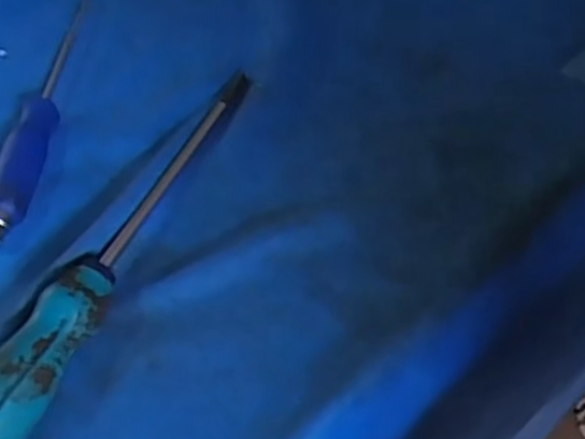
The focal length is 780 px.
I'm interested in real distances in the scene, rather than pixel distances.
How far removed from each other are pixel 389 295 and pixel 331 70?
0.147 m

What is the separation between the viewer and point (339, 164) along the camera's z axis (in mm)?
386

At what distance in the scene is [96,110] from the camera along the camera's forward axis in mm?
430

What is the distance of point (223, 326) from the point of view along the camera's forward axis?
1.104 ft

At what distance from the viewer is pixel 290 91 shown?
1.361 feet

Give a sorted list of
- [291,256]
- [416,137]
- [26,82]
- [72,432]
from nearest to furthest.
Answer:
[72,432]
[291,256]
[416,137]
[26,82]

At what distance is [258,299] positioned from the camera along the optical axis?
0.342 m

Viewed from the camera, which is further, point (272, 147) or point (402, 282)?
point (272, 147)

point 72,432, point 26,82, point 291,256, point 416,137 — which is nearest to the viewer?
point 72,432

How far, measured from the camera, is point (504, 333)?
0.374 metres

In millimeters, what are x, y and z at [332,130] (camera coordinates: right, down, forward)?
(21, -46, 400)

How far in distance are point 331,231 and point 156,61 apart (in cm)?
16.3

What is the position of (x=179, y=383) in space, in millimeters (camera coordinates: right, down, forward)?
(-46, 67, 321)

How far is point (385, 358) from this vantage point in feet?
1.060

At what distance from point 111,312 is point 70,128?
0.424 ft

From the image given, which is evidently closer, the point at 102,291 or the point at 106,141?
the point at 102,291

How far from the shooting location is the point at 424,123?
0.396 m

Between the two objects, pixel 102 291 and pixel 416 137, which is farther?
pixel 416 137

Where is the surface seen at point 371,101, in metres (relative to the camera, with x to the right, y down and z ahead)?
(0.042, -0.062, 0.410)

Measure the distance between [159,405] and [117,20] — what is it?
260 millimetres

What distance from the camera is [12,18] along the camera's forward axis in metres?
0.494

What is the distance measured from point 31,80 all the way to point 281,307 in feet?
0.720

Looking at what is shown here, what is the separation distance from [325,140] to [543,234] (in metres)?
0.116
